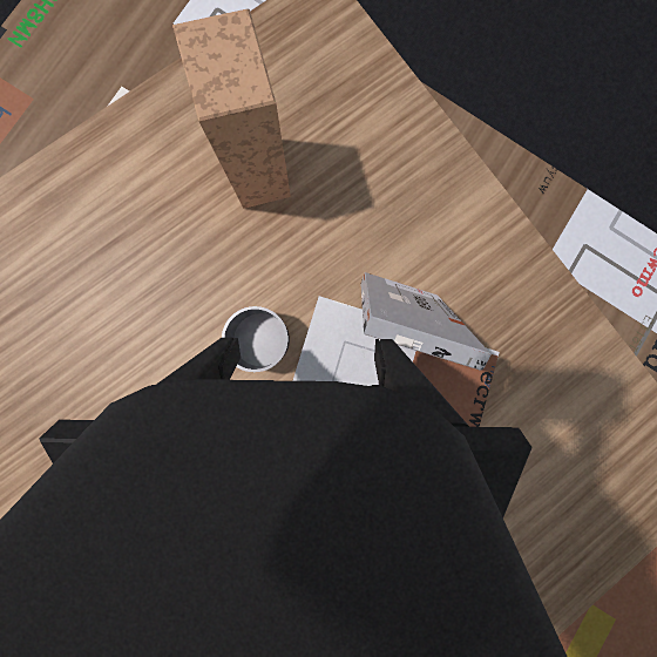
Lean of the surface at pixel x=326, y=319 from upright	90°
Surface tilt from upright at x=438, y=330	25°
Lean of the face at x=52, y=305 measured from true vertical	90°
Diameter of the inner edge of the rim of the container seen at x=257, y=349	0.033 meters
